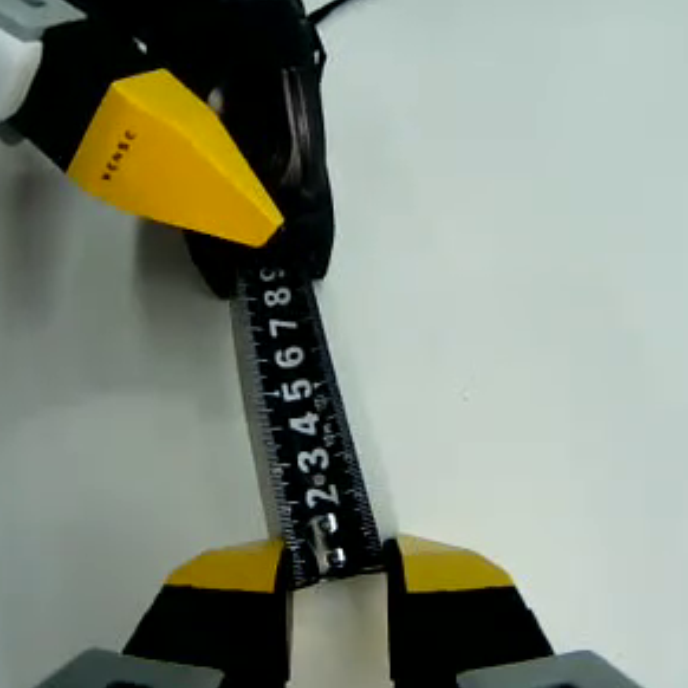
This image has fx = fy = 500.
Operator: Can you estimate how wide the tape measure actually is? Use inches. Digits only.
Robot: 0.9
